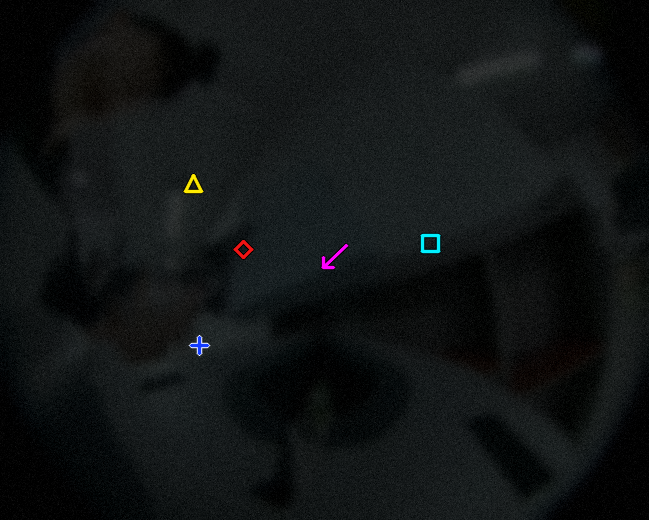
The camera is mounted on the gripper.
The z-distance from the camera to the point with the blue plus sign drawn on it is 53.5 inches.
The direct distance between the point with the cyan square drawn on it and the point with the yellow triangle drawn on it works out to 95.0 inches.
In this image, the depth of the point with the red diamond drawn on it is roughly 10.7 inches.
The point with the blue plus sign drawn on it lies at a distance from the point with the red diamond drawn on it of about 79.5 inches.
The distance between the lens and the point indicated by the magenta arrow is 7.3 inches.
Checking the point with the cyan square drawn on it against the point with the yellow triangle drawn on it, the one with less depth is the point with the cyan square drawn on it.
